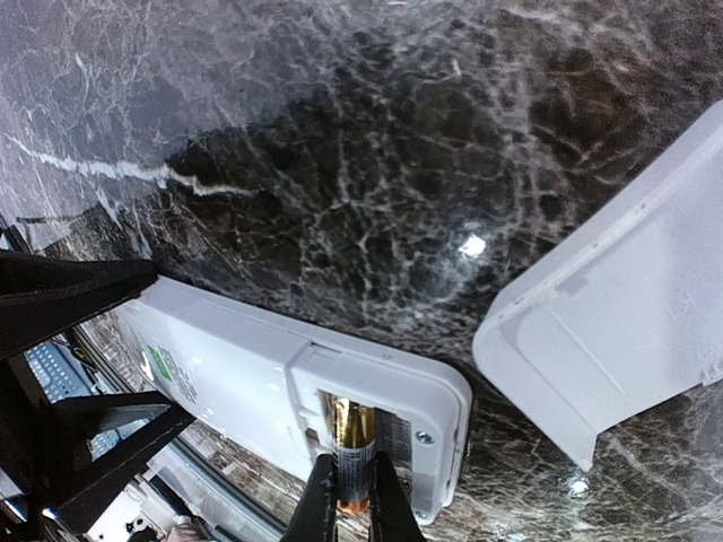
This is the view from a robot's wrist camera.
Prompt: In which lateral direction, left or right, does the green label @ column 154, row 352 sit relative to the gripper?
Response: Left.

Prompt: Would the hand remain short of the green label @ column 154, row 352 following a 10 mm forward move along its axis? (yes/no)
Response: Yes.

